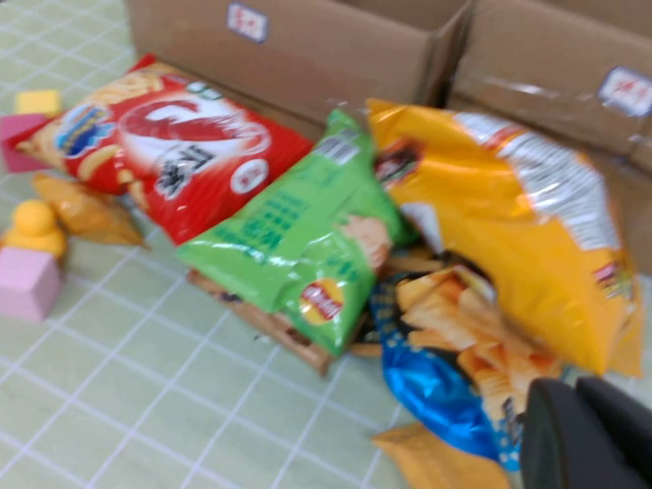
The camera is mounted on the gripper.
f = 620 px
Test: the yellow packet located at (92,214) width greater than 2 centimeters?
Yes
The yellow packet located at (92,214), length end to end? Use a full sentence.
The estimate for the length of the yellow packet located at (92,214) is 8.1 centimeters.
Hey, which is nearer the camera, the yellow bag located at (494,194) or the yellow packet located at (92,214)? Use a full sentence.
Of the yellow bag located at (494,194) and the yellow packet located at (92,214), the shallower in depth is the yellow bag.
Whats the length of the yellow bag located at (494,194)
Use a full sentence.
Tip to tip, the yellow bag located at (494,194) measures about 19.9 centimeters.
